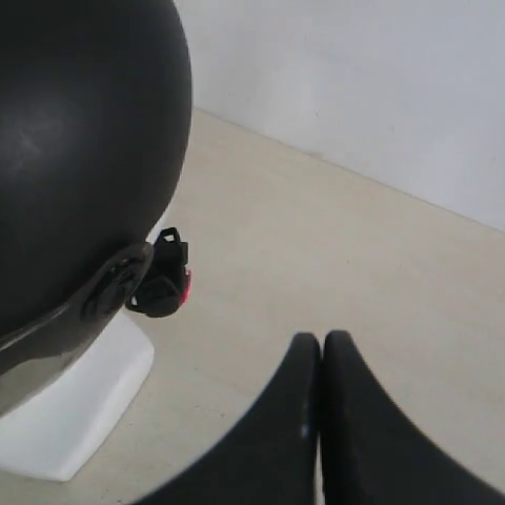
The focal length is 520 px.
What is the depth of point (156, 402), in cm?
45.0
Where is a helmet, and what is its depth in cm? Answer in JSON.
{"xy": [93, 88], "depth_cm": 18.5}
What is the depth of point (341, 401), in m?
0.086
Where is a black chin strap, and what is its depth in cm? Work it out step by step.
Location: (163, 289)
Edges: (149, 316), (184, 242)
Span in the image = √((184 − 149)² + (316 − 242)²) = 82 px
True span ≈ 5.0 cm
Distance from the camera = focal length × true span / span in the image = 520 × 5.0 / 82 = 31.7 cm
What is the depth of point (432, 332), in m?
0.552
